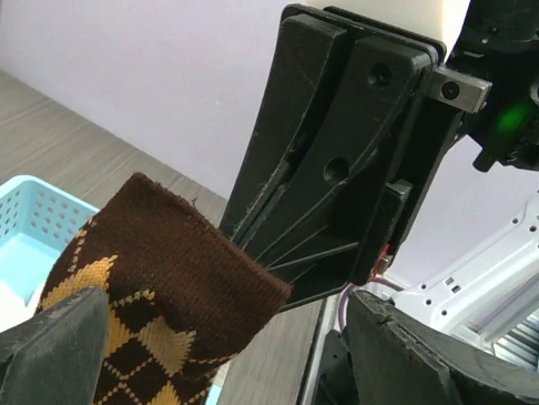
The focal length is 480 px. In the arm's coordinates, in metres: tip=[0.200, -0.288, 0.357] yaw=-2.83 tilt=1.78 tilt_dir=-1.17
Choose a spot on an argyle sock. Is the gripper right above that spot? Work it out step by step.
Argyle sock: pixel (196, 297)
Spot straight below the gripper: (225, 296)
Error right in the image ≈ -0.010 m
Error up in the image ≈ -0.004 m
Image right, in the arm's axes = (cos(yaw), sin(yaw)) = (cos(-2.83), sin(-2.83)) = (-0.952, -0.307)
Image up, in the arm's axes = (-sin(yaw), cos(yaw)) = (0.307, -0.952)
Move = error right × image right + error up × image up = -0.010 × (-0.952, -0.307) + (-0.004) × (0.307, -0.952) = (0.008, 0.007) m
Goal = tip + move = (0.200, -0.288) + (0.008, 0.007) = (0.208, -0.281) m
Distance to move = √(0.008² + 0.007²) = 0.011 m
Lined up (within 0.02 m)? 0.011 < 0.02, so yes
